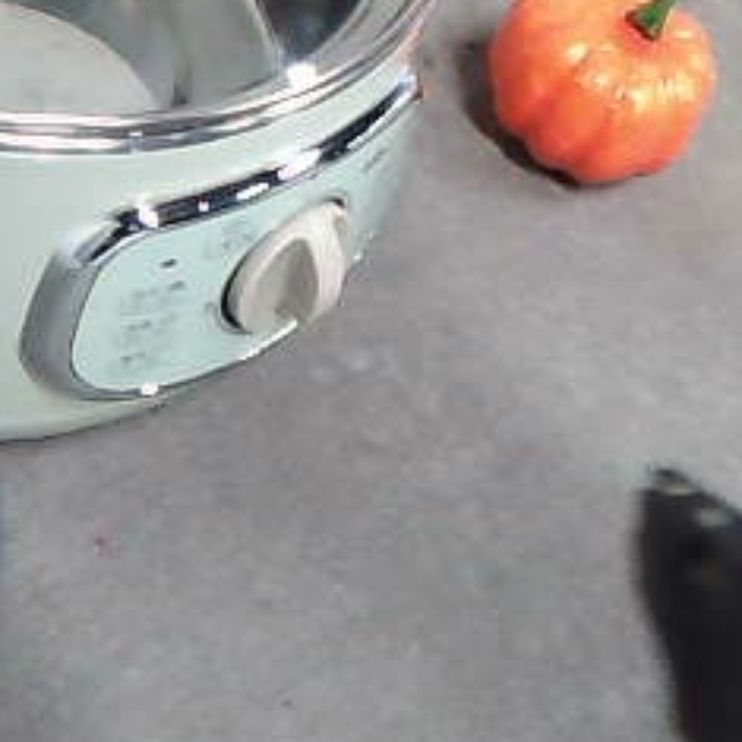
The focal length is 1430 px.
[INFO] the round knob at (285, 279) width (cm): 3.3
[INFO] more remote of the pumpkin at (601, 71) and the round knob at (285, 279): pumpkin
